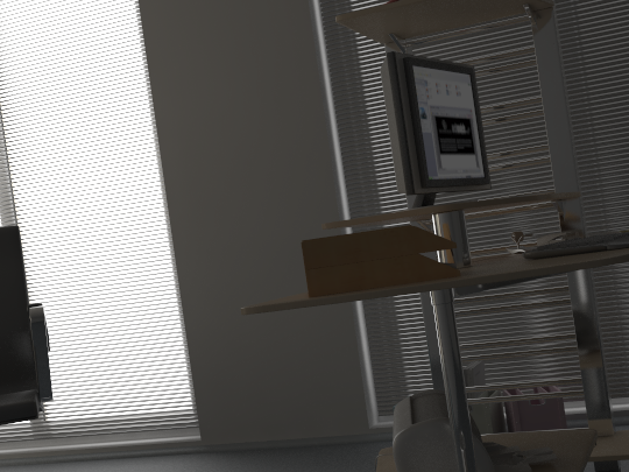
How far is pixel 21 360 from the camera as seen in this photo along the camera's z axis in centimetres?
321

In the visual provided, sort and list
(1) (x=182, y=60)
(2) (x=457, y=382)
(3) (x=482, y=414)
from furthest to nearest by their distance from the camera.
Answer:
(1) (x=182, y=60)
(3) (x=482, y=414)
(2) (x=457, y=382)

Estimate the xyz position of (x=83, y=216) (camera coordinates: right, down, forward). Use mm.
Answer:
(-1097, -94, 4869)

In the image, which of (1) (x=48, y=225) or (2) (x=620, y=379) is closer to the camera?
(2) (x=620, y=379)

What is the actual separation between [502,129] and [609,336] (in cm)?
92

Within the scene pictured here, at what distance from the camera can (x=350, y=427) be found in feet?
14.4

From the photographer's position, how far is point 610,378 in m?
4.07

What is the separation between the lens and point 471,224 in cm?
424

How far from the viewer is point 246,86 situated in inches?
177

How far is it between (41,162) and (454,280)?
11.6ft

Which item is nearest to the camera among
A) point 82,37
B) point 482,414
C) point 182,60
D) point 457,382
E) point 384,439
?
point 457,382

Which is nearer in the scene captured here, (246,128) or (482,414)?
(482,414)

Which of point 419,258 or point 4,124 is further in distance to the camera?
point 4,124

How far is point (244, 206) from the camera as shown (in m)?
4.51

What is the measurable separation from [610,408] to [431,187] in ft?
3.27

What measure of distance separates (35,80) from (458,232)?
304cm

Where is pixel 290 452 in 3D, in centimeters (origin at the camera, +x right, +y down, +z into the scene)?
(-10, 91, 433)

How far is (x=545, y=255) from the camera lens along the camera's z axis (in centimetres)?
237

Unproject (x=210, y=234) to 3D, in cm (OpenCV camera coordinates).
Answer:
(-46, 0, 457)

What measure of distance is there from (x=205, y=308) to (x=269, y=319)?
31 cm

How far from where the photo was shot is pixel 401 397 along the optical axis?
14.3 ft

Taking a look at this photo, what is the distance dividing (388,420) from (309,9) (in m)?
1.78

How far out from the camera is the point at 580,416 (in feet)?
13.3
